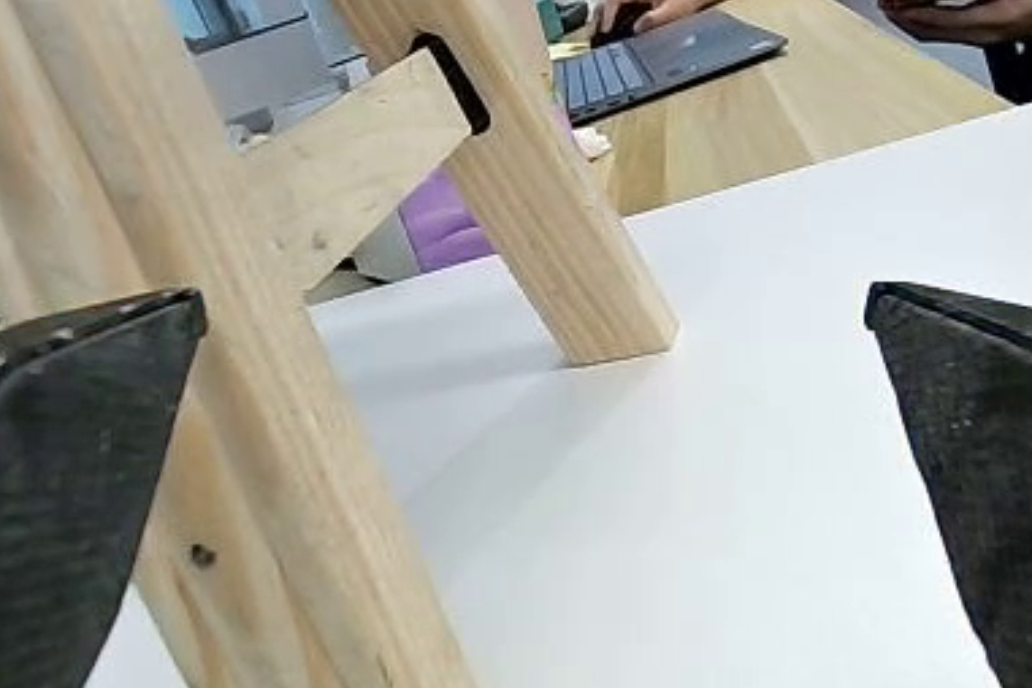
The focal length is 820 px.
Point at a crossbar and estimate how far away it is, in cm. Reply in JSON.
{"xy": [331, 161], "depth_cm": 18.1}
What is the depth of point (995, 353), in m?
0.075
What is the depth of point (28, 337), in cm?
7.3
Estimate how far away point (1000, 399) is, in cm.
7.4
